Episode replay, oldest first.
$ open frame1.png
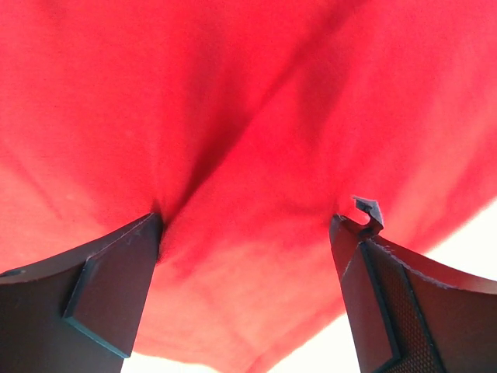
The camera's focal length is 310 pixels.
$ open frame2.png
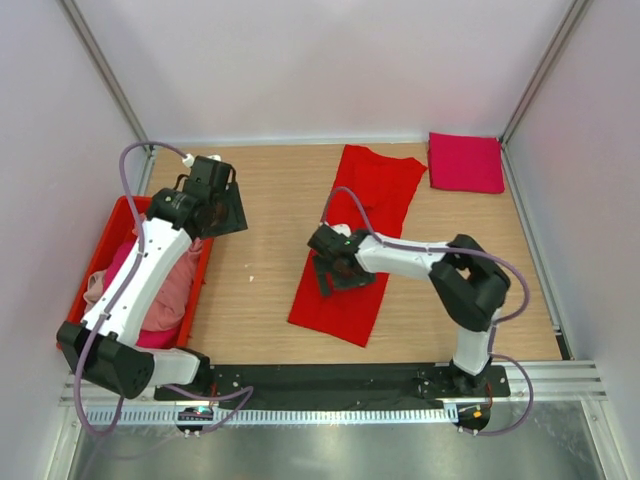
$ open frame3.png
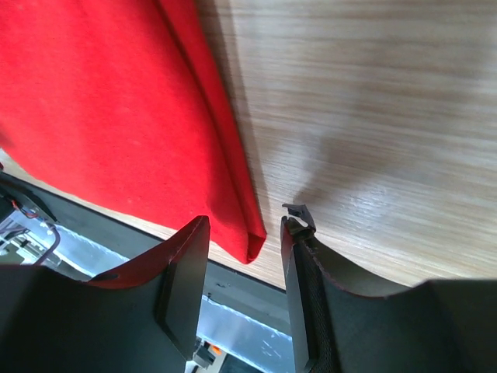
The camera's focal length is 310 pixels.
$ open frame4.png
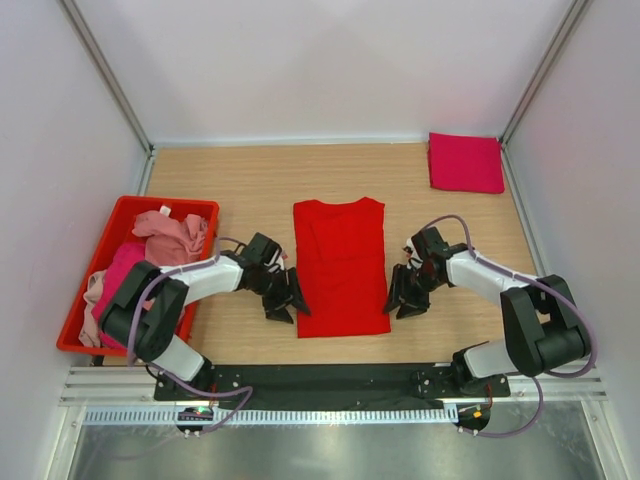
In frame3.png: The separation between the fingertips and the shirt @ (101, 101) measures 8.3 centimeters.
